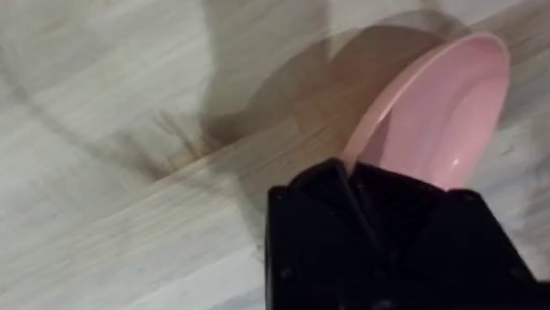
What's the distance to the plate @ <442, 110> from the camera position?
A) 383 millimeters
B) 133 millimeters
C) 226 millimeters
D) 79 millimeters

C) 226 millimeters

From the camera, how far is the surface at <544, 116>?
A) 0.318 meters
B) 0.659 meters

A) 0.318 meters

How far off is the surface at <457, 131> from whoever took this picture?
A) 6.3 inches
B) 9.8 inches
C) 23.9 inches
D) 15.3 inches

B) 9.8 inches

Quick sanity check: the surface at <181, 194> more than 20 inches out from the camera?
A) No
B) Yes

A) No

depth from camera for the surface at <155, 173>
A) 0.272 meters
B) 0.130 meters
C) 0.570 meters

A) 0.272 meters

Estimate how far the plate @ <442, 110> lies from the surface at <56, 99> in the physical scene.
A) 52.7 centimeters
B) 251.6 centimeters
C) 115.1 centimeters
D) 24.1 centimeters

D) 24.1 centimeters

